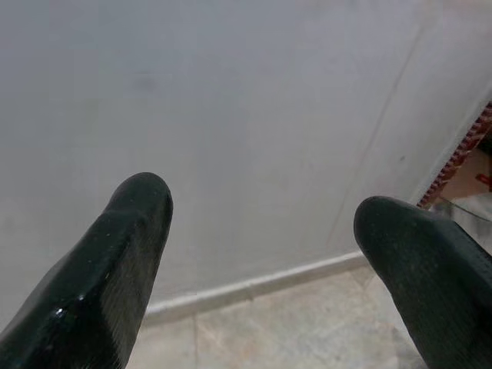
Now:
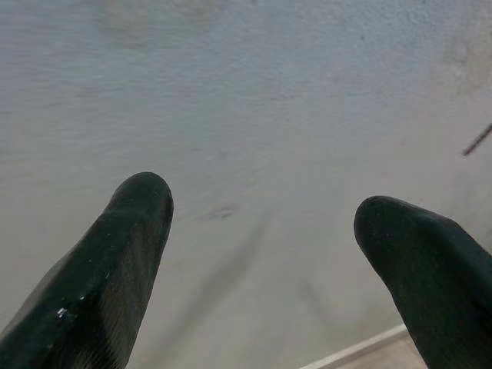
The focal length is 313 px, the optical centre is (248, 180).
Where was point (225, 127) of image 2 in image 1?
[93, 25]
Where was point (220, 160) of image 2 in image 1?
[96, 48]
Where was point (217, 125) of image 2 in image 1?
[87, 24]
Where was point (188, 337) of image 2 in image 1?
hidden
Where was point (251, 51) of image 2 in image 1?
out of view
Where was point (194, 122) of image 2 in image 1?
[71, 20]
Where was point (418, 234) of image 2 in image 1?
on the gripper
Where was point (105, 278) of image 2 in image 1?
on the gripper
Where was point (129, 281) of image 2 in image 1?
on the gripper
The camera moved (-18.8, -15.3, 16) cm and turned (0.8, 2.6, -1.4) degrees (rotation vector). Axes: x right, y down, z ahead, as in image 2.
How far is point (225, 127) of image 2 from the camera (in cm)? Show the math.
Same point in image 1: (93, 25)
Lens distortion: small
Corrected for the turn = (93, 25) rotated by (-0.8, -2.6, 1.4) degrees = (80, 23)
Parallax in x = 80 - 225 = -145 px
Pixels from centre = 80 - 248 = -168 px
Depth = (focal length * move right - pixels from centre * move ahead) / parallax = (313 * (-18.8) - (-168) * 16) / (-145) = (-5884.4 - (-2688)) / (-145) = -3196.4 / (-145) = 22.0 cm
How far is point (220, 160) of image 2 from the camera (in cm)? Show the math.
Same point in image 1: (96, 48)
Lens distortion: small
Corrected for the turn = (96, 48) rotated by (-0.8, -2.6, 1.4) degrees = (82, 46)
Parallax in x = 82 - 220 = -138 px
Pixels from centre = 82 - 248 = -166 px
Depth = (focal length * move right - pixels from centre * move ahead) / parallax = (313 * (-18.8) - (-166) * 16) / (-138) = (-5884.4 - (-2656)) / (-138) = -3228.4 / (-138) = 23.4 cm
